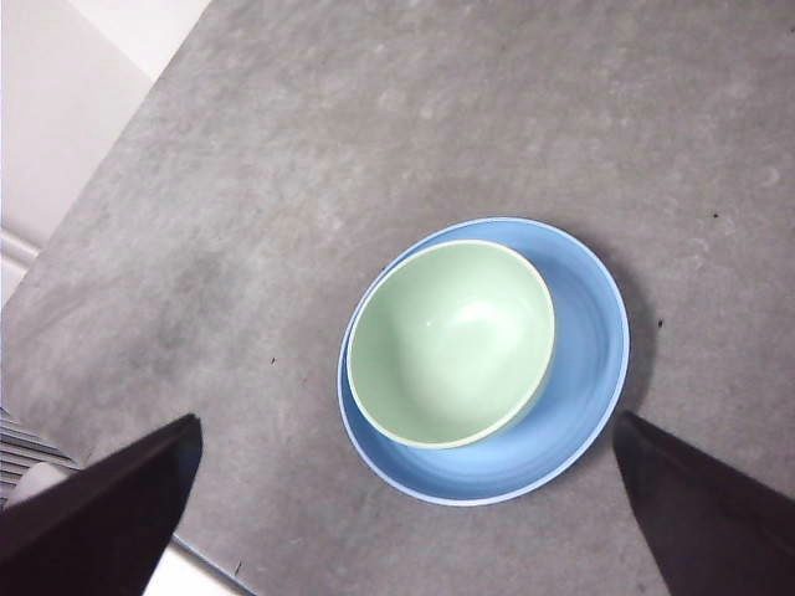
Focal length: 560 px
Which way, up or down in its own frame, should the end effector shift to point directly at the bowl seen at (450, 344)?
For pointing at the bowl seen at (450, 344), the required vertical shift in the gripper's frame is down.
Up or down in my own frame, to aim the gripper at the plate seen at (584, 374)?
To aim directly at the plate seen at (584, 374), the end effector must shift, in its own frame, down.
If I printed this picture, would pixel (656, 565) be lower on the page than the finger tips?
Yes.
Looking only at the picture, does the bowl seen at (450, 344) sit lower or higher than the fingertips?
In the picture, the bowl seen at (450, 344) appears higher than the fingertips.
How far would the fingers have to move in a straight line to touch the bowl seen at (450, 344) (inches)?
From the end effector fingertips to the bowl seen at (450, 344) it is 10.8 inches.
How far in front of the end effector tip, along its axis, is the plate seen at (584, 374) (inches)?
Ignoring sideways offset, the plate seen at (584, 374) is ahead of the fingertips along the gripper's pointing direction by 7.9 inches.
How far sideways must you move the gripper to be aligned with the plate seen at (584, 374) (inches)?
The side offset from the fingertips to the plate seen at (584, 374) works out to 4.3 inches to the right.
